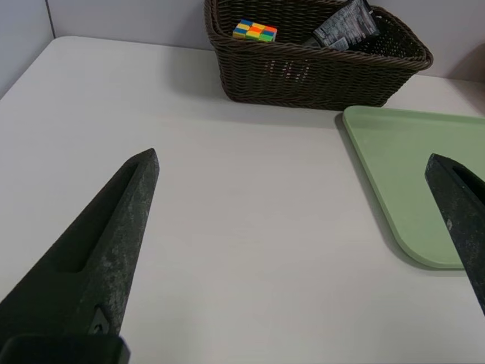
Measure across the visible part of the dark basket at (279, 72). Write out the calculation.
True span ~ 27.6 cm
Edges: (210, 41), (431, 63)
Span in the image = sqrt((431 - 210)**2 + (63 - 41)**2) = 222 px
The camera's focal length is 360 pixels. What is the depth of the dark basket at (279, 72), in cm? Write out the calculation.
Distance = focal length * true span / span in the image = 360 * 27.6 / 222 = 44.8 cm
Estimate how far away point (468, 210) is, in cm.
9.8
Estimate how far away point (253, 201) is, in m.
0.360
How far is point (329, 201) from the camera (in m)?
0.377
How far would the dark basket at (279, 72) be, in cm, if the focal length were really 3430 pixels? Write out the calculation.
Distance = focal length * true span / span in the image = 3430 * 27.6 / 222 = 426.4 cm
